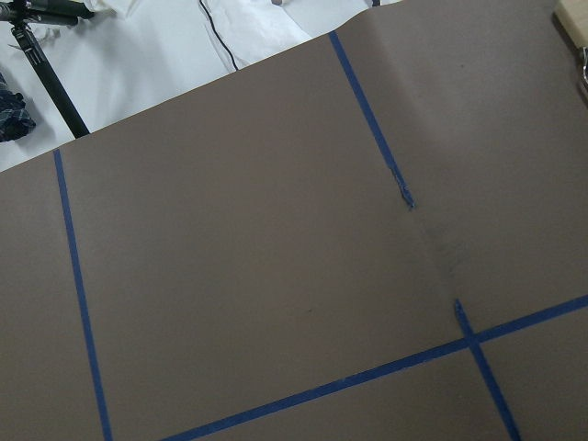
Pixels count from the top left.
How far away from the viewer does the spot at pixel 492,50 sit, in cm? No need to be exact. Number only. 49
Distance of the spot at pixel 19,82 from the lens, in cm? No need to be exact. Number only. 75
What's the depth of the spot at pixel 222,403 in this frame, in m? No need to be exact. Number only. 0.46
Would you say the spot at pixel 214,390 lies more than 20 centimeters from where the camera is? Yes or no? yes
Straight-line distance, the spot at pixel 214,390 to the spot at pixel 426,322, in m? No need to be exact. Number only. 0.24
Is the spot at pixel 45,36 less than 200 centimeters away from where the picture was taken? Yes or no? yes
